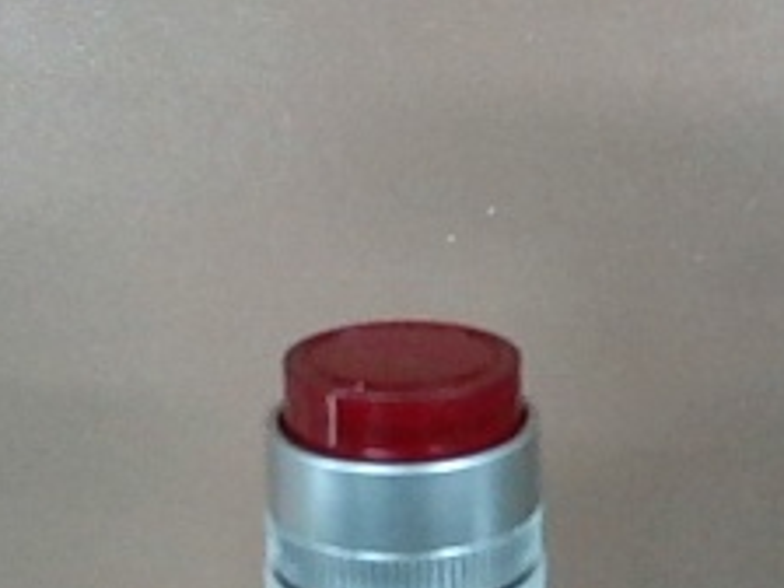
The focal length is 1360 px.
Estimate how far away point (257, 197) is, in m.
0.27
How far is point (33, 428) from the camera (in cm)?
26.9
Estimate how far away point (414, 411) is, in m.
0.13
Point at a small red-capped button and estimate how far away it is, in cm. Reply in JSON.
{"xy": [397, 393], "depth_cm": 13.3}
